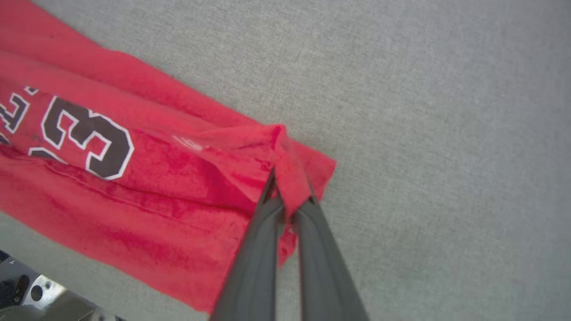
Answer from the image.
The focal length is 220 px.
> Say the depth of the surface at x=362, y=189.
16.7 cm.
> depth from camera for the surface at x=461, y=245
16.7 cm.
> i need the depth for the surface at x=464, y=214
16.9 cm.
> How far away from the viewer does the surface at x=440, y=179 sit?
17.0 cm.
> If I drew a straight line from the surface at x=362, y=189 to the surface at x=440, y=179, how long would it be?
6.3 cm.
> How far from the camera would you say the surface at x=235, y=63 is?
17.1 cm.
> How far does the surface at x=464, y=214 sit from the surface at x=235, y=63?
21.5 cm.
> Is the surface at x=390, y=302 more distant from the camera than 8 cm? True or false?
True.
